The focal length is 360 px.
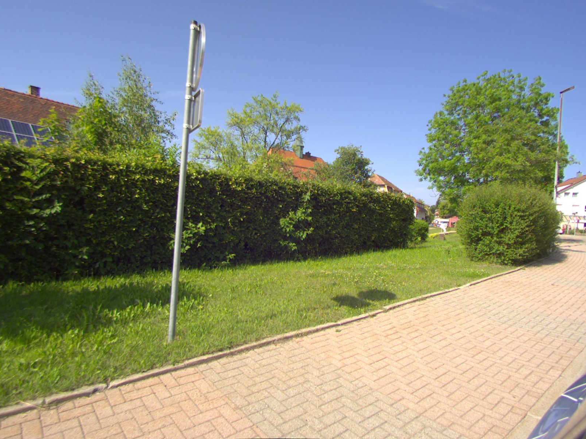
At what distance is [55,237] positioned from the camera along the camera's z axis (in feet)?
20.1

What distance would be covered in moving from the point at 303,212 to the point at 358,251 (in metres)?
3.64

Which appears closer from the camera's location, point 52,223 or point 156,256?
point 52,223

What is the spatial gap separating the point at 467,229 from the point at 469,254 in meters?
0.74

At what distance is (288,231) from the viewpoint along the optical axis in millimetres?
9474

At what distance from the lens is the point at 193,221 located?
767 cm

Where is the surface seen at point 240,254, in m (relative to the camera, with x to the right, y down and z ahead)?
(-1.29, 0.84, 8.90)

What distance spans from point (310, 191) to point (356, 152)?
20410mm

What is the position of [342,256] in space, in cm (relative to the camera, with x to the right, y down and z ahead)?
(139, 101, 1034)

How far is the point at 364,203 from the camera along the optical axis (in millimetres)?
12439

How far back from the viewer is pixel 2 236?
17.9 ft

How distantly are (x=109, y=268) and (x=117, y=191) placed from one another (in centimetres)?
138

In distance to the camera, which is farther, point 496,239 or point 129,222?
point 496,239

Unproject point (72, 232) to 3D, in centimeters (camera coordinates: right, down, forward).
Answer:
(-380, 22, 615)

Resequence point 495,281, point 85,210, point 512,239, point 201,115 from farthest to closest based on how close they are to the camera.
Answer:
point 512,239 > point 495,281 > point 85,210 > point 201,115

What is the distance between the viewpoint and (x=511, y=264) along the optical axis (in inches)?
387

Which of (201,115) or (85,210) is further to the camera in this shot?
(85,210)

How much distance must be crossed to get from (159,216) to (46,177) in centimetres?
203

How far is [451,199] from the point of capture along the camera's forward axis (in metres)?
26.3

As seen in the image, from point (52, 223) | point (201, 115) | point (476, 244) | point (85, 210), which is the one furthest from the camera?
point (476, 244)

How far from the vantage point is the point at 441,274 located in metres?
7.88

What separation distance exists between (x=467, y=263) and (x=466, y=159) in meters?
16.4

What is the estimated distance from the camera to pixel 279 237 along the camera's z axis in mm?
9477
